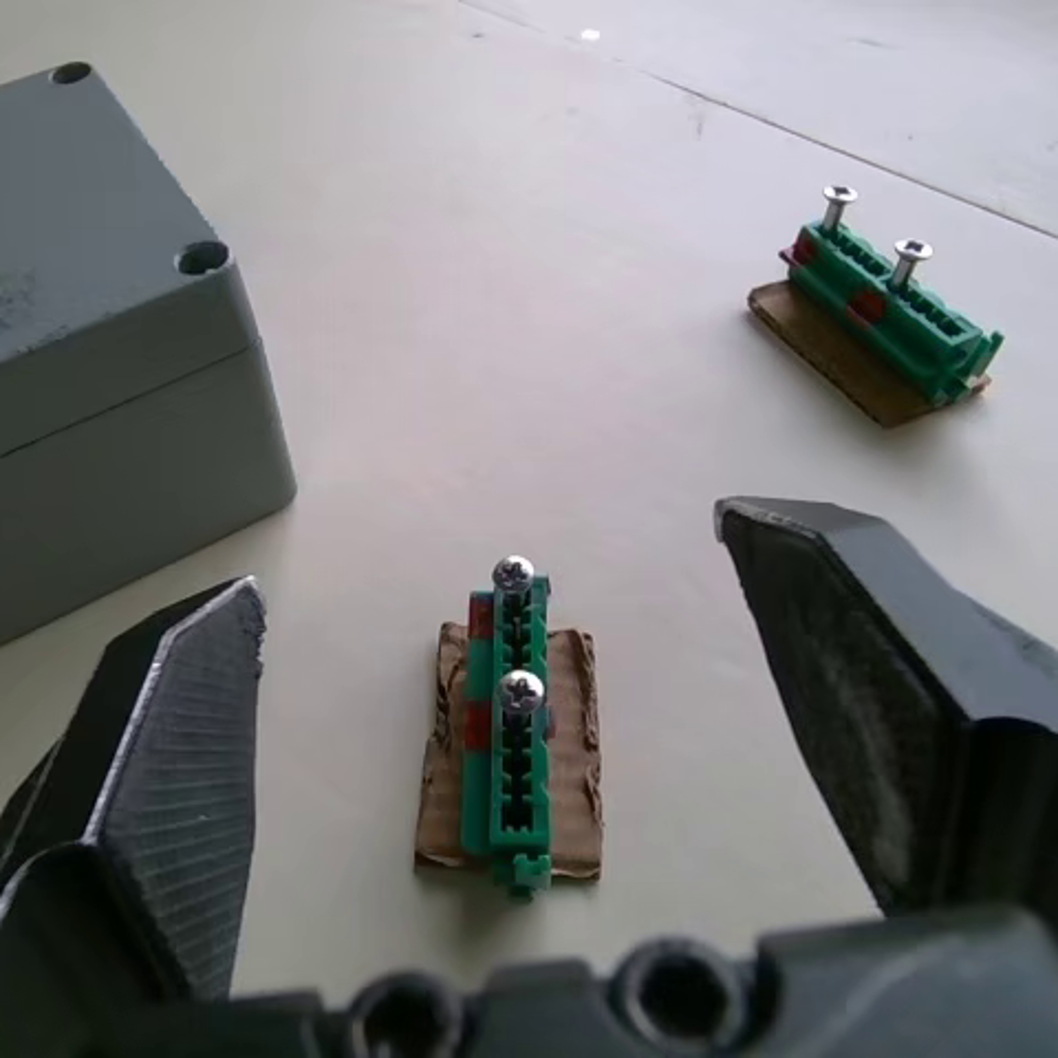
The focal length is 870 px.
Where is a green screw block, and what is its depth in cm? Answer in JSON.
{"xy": [935, 347], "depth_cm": 16.5}
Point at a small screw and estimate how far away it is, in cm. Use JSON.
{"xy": [911, 252], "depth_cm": 16.5}
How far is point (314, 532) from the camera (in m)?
0.17
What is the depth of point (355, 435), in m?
0.18
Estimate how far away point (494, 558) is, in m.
0.16
